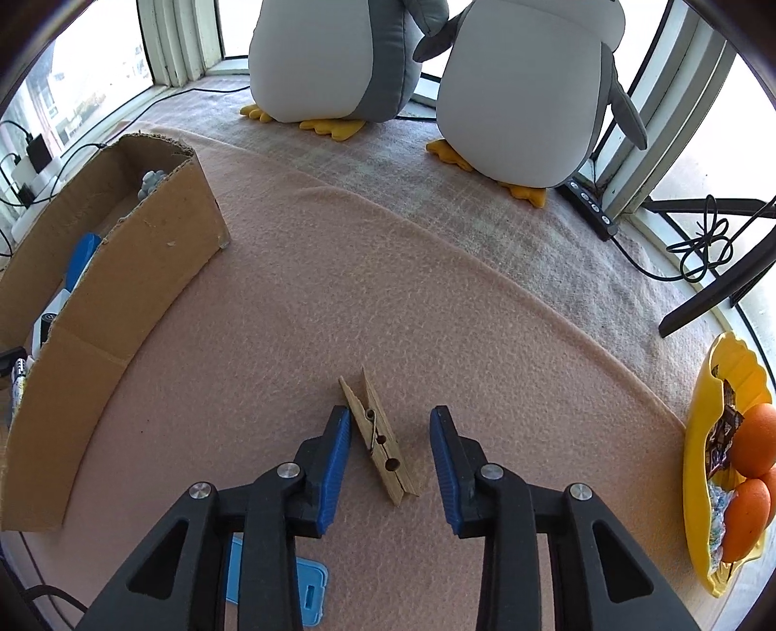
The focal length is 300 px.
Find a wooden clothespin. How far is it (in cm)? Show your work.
Pixel: (381, 441)
Opposite edges: (365, 443), (392, 430)
Apparent size = sqrt((392 - 365)**2 + (443 - 430)**2) = 30 px
True size ~ 1.3 cm
Distance from the camera = focal length * true size / apparent size = 300 * 1.3 / 30 = 13.0 cm
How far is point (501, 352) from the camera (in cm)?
14.5
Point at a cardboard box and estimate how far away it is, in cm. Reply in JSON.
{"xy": [157, 241], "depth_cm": 10.5}
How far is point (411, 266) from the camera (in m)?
0.161
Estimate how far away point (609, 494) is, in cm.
11.8
